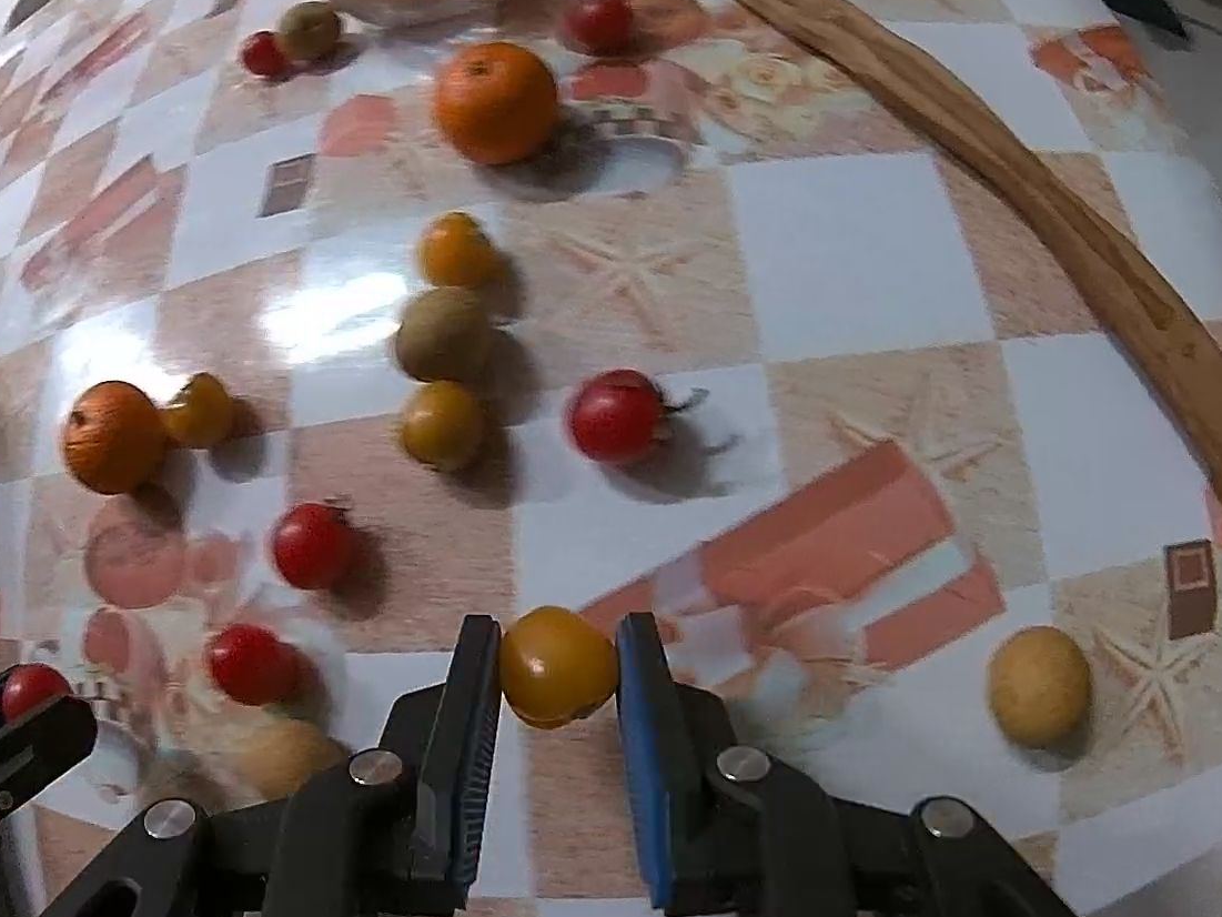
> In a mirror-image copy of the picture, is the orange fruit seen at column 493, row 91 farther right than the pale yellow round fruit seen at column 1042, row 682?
Yes.
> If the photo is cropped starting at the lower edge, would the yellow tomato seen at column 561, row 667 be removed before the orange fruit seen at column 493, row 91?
Yes.
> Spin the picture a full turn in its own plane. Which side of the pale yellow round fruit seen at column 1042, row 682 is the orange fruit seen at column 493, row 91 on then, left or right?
Left.
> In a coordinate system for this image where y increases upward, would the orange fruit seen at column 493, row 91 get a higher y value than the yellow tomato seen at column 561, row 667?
Yes.
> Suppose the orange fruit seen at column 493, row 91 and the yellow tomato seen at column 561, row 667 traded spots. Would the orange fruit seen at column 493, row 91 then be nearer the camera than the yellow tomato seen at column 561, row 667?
Yes.
